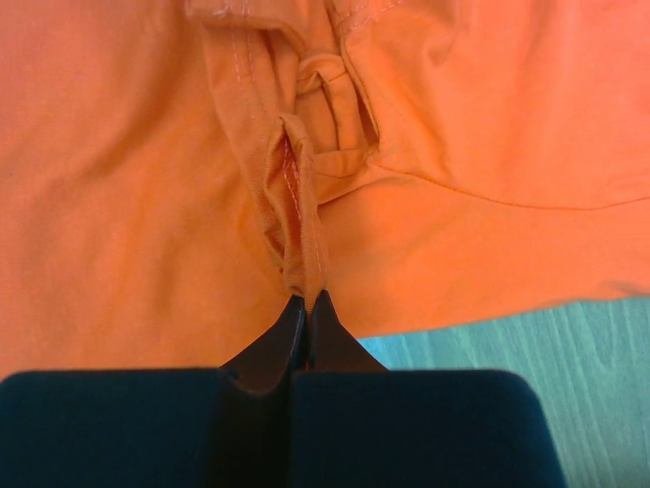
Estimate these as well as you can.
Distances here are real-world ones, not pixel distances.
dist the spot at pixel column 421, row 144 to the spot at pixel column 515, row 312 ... 10.1 centimetres
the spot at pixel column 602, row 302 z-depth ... 23.4 centimetres
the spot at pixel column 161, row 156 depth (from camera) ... 19.1 centimetres
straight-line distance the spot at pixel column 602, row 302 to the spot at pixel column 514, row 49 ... 15.4 centimetres
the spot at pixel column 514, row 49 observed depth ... 19.9 centimetres
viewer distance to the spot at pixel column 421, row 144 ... 19.0 centimetres
